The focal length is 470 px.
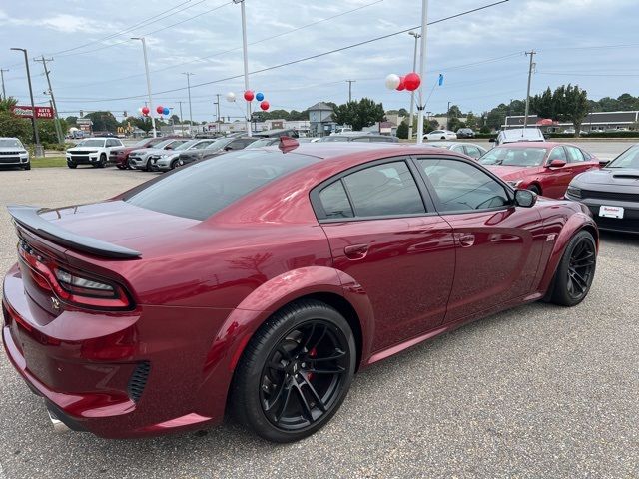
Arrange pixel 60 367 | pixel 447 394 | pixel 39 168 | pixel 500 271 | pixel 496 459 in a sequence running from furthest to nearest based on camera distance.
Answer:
pixel 39 168, pixel 500 271, pixel 447 394, pixel 496 459, pixel 60 367

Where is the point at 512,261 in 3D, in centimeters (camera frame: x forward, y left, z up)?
(345, -143, -17)

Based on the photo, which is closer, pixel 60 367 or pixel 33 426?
pixel 60 367

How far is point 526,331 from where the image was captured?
371 centimetres

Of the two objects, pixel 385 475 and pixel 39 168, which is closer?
pixel 385 475

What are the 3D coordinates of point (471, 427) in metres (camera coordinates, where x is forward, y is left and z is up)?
(2.52, -0.82, -1.02)

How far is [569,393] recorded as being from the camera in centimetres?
284

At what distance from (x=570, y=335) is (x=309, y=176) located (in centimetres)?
254

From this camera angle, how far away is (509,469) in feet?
7.25

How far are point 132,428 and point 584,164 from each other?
10672 millimetres

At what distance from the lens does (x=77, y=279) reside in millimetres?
1920

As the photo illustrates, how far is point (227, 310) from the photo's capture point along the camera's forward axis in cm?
204

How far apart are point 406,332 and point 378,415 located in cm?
54

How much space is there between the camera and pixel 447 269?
2965 mm

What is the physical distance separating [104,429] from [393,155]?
85.0 inches

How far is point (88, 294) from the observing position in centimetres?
190

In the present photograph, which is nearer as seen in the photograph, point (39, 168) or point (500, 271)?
point (500, 271)

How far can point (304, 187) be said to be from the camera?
8.24ft

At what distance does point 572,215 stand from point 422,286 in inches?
79.7

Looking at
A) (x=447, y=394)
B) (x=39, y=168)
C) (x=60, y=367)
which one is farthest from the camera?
(x=39, y=168)

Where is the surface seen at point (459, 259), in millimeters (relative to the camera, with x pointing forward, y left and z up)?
(3031, -910, -133)

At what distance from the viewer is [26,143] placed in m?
44.5

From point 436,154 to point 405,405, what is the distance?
65.9 inches
